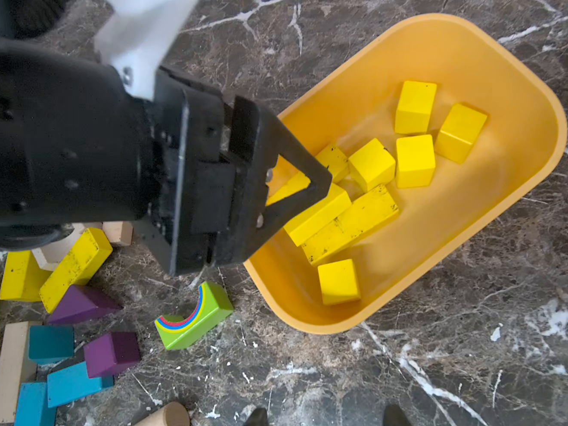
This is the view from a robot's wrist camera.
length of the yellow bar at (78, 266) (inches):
3.8
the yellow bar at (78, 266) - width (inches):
1.3
